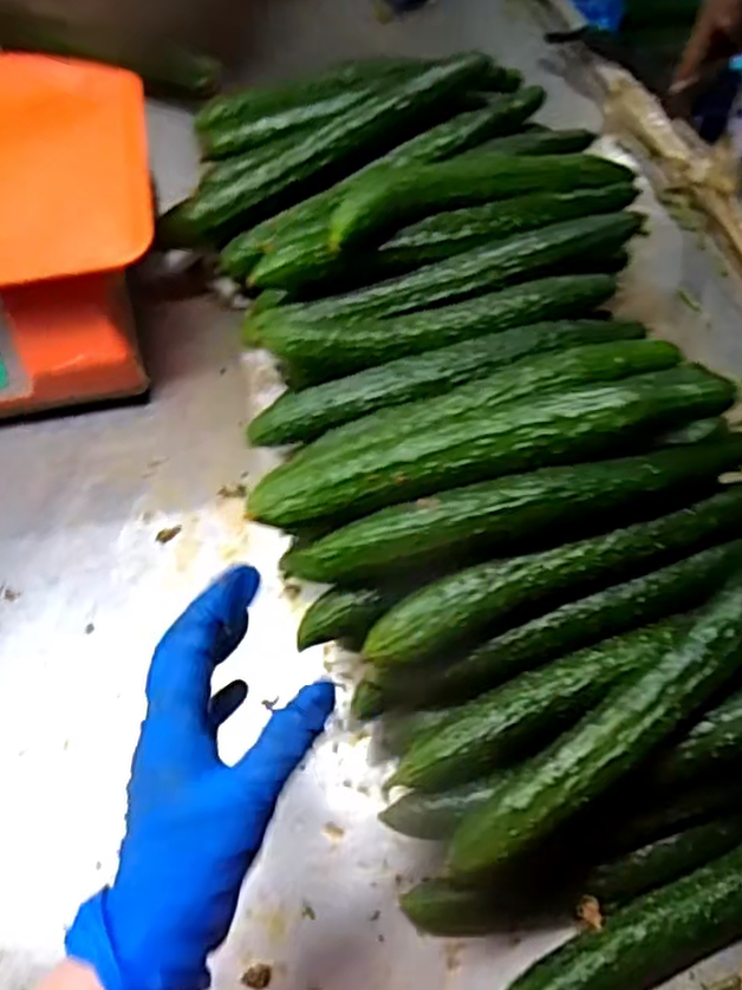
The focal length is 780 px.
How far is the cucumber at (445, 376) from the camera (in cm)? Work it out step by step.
Edge pixels: (251, 443), (636, 323)
Actual size ≈ 27.1 cm
Size in pixels = √((636 - 251)² + (443 - 323)²) = 403 px
Distance from the camera = focal length × actual size / size in pixels = 780 × 27.1 / 403 = 52.5 cm
